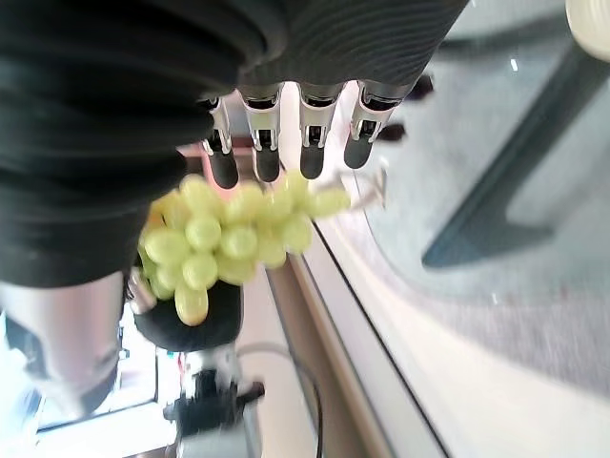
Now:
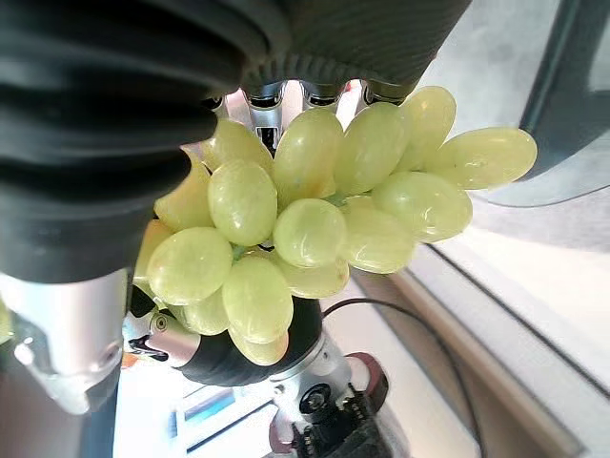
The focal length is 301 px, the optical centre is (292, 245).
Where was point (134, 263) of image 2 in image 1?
on the gripper
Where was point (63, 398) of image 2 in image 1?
on the gripper
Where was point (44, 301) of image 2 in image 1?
on the gripper
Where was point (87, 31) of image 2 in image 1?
on the gripper
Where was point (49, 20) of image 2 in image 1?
on the gripper
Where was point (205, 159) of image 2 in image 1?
hidden
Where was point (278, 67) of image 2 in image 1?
on the gripper
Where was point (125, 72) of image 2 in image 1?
on the gripper
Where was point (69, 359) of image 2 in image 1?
on the gripper
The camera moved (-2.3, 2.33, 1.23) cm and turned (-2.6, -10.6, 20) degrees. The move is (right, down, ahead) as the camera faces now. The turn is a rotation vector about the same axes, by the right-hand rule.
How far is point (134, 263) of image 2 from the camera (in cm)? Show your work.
In image 1: it moves with the camera, so can't triangulate
Estimated depth ≈ 7.2 cm
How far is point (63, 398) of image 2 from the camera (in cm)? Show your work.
In image 1: it moves with the camera, so can't triangulate
Estimated depth ≈ 7.8 cm
